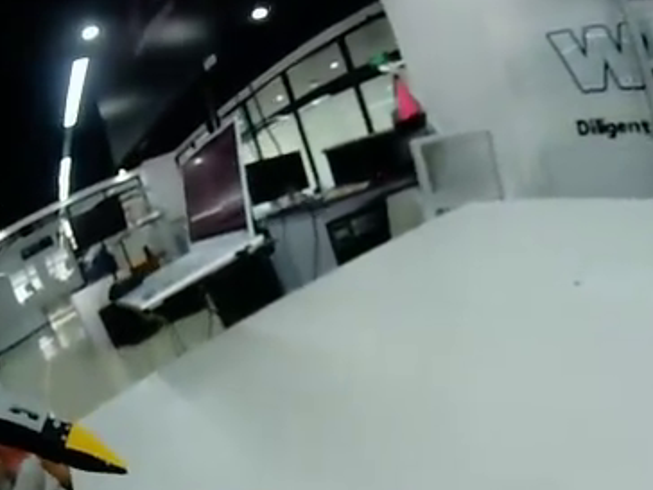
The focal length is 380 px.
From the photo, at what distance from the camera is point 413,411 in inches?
11.26

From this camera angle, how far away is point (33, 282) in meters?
3.782

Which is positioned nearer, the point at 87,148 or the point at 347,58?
the point at 347,58

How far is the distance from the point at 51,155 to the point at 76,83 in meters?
1.801

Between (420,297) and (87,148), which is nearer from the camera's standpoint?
(420,297)

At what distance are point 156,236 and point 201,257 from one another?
12.878 ft

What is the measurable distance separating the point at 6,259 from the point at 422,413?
5368mm

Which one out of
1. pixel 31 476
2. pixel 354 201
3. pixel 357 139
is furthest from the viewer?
pixel 357 139

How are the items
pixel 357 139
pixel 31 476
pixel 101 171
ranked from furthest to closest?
pixel 101 171
pixel 357 139
pixel 31 476

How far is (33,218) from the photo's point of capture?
389.7 cm

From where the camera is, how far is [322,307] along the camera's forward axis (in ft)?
1.936

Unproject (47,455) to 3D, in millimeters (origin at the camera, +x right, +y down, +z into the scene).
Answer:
(-195, 131, 178)

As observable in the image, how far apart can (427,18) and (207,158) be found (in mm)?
2143

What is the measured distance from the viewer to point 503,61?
2.022m

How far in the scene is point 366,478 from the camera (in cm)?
22.9

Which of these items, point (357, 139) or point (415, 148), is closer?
point (415, 148)

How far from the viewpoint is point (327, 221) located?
2.223m

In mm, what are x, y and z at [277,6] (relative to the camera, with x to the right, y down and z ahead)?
(-447, -2251, 3008)

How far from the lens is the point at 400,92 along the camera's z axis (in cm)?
233.2

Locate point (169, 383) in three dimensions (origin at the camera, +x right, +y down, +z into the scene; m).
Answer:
(-0.223, 0.187, 0.476)

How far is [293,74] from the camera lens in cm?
394.0

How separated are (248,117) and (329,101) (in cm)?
119.3

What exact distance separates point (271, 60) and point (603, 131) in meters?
3.249
